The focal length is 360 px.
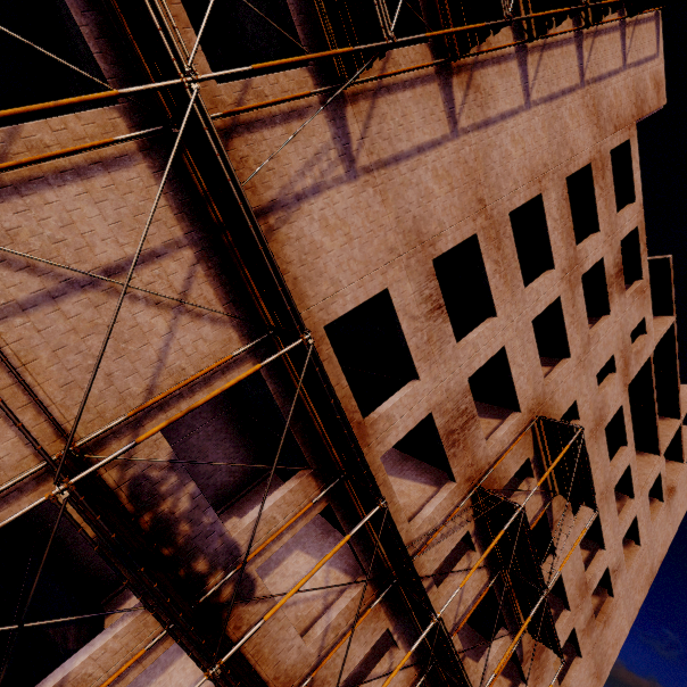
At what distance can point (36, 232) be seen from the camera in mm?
5485

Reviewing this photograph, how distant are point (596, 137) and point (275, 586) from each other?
2065 centimetres

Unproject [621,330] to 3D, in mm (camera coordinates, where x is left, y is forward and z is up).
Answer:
(-13652, 18245, 623)

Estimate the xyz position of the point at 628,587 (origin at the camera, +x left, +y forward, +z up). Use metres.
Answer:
(-17.14, 22.06, -14.73)

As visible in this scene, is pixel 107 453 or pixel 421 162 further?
pixel 421 162

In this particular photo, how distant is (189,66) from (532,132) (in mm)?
11978

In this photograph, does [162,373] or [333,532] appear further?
[333,532]

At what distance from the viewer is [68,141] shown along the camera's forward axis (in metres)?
5.63

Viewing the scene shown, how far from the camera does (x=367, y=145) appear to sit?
348 inches

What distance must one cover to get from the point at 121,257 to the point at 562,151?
15.2 metres

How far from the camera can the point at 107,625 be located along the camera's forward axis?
1234 centimetres

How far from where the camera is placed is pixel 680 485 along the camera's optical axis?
2648cm

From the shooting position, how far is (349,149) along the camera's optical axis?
28.1 feet

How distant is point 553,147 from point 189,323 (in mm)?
14077

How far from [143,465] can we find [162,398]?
4.38 ft

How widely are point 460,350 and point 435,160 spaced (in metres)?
5.50

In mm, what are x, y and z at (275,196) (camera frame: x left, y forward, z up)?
(1422, 7617, 3062)

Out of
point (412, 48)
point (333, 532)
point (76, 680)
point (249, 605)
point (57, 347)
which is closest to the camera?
point (57, 347)

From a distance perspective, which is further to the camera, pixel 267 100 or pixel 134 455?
pixel 267 100

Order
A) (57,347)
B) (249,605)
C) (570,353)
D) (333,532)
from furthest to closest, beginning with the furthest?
(570,353) → (333,532) → (249,605) → (57,347)

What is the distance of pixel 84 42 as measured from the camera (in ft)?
18.9

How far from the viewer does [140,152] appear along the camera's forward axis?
6185 millimetres

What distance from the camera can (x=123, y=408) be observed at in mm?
6300
